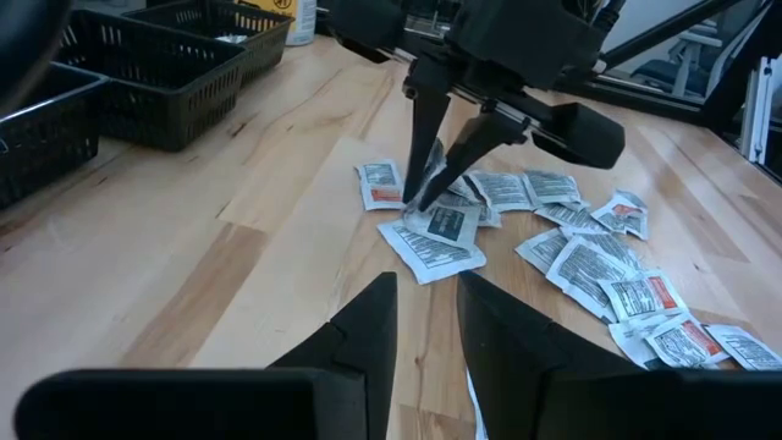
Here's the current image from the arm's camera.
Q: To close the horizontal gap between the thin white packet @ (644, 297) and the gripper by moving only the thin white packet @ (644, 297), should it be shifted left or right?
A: Left
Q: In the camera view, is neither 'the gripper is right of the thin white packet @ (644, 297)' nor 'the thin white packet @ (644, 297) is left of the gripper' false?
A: No
